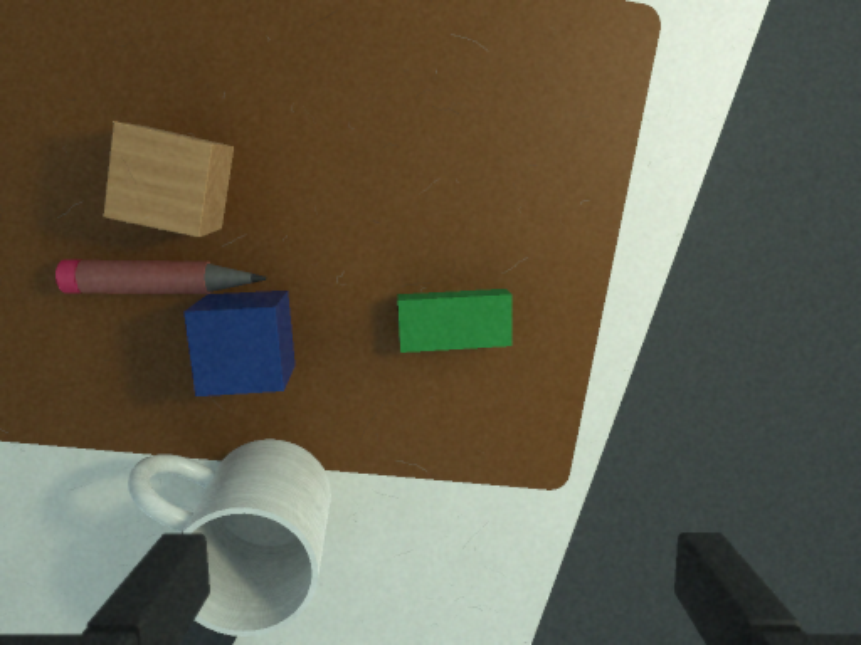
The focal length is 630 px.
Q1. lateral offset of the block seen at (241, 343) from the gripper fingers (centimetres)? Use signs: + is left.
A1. 9.6

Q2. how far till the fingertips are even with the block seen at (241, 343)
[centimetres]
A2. 19.3

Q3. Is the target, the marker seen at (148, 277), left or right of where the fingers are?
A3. left

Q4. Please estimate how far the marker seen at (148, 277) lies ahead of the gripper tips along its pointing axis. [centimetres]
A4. 21.3

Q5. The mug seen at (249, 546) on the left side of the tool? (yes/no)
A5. yes

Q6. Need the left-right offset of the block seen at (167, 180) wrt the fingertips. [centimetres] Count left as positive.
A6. 12.3

